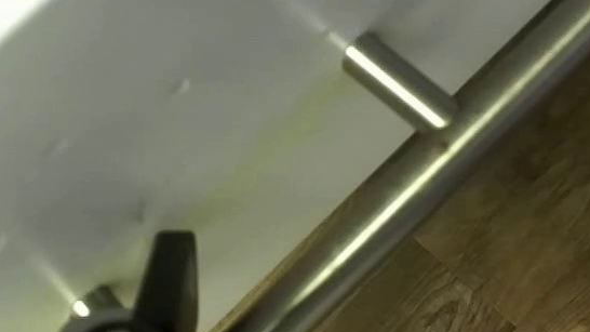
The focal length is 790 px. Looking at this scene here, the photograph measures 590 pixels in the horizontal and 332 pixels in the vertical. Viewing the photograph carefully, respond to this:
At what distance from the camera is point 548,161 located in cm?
93.9

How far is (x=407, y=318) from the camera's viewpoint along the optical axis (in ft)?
2.964

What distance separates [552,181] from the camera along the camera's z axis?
929mm

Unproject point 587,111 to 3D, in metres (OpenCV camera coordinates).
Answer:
(0.343, -0.063, 0.951)

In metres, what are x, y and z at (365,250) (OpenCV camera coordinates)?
(0.012, 0.015, 0.138)

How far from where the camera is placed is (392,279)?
0.923 meters

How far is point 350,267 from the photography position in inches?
5.44

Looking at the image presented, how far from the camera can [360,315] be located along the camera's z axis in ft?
3.004

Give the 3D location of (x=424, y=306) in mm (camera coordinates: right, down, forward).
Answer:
(146, 161, 905)

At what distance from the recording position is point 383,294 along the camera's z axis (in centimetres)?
91.9

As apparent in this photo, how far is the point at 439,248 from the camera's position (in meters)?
0.927

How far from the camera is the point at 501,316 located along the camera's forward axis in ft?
2.905
